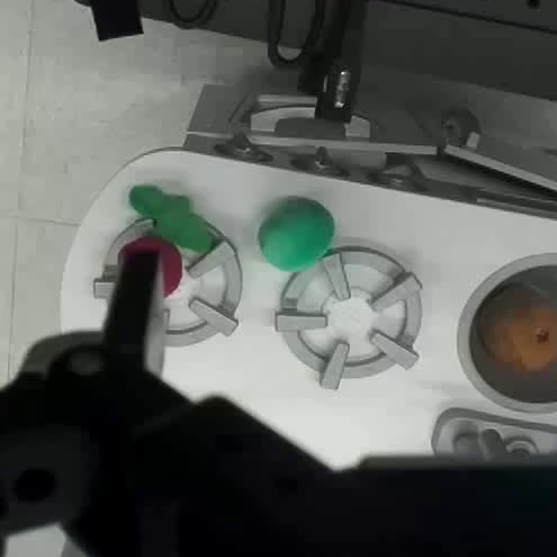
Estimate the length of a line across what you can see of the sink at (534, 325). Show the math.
Real span ≈ 15.2 cm
Edge pixels: (526, 257), (545, 412)
Span in pixels = √((545 − 526)² + (412 − 257)²) = 156 px
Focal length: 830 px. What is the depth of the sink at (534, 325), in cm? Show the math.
Distance = focal length × real span / span in pixels = 830 × 15.2 / 156 = 80.9 cm
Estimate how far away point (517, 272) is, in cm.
77.0
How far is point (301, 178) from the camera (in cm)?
75.4
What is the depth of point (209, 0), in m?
0.566
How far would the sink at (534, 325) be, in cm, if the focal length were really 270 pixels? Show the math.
Distance = focal length × real span / span in pixels = 270 × 15.2 / 156 = 26.3 cm
